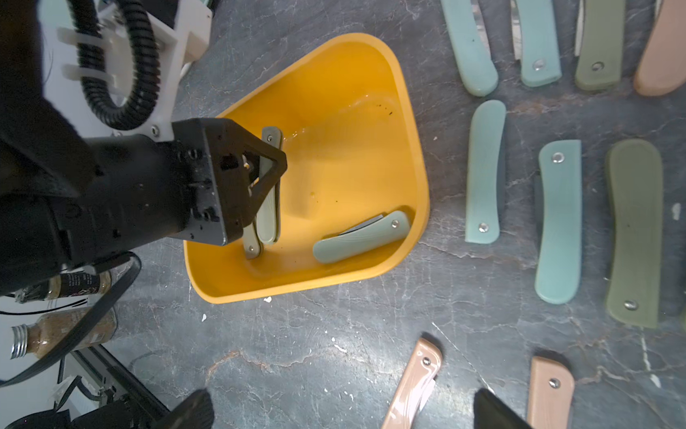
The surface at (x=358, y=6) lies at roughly 28 centimeters from the camera.
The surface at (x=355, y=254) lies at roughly 26 centimeters from the camera.
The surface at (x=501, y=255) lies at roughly 20 centimeters from the camera.
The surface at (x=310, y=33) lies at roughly 32 centimeters from the camera.
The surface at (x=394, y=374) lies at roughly 24 centimeters from the camera.
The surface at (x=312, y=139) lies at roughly 30 centimeters from the camera.
